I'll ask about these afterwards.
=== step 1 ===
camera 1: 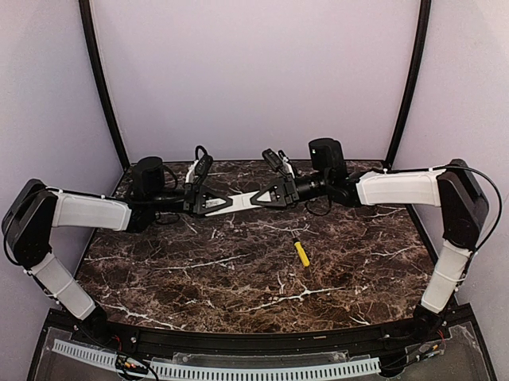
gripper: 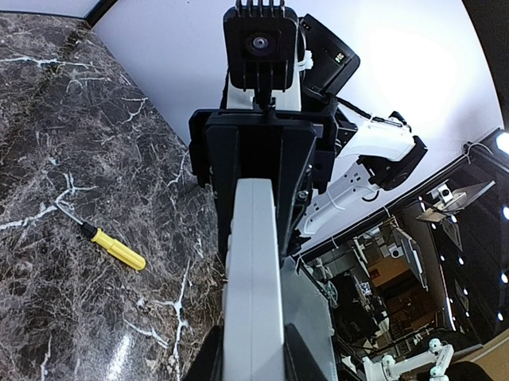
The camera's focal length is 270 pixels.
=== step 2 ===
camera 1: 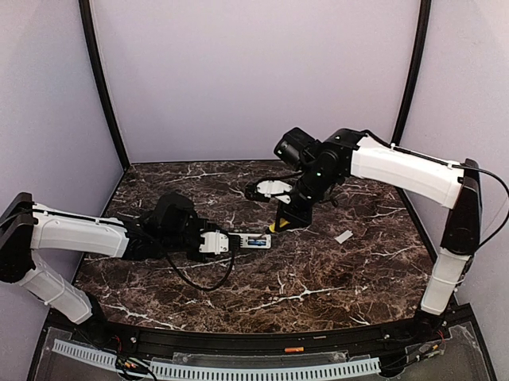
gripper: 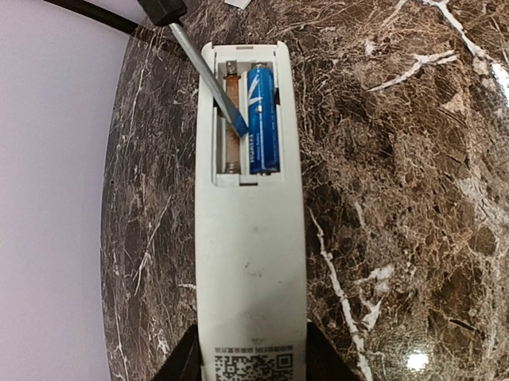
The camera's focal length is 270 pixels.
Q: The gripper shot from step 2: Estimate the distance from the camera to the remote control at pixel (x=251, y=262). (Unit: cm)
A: About 8.2 cm.
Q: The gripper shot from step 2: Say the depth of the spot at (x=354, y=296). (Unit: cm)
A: About 16.0 cm.
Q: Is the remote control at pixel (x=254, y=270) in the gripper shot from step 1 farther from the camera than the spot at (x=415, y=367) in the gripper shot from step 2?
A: No.
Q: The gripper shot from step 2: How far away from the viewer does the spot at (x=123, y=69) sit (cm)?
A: About 58.6 cm.
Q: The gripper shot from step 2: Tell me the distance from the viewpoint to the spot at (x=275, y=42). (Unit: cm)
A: About 24.3 cm.
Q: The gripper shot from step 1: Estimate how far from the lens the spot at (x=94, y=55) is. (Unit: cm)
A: About 50.1 cm.
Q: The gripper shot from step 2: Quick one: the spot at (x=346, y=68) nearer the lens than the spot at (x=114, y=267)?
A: Yes.
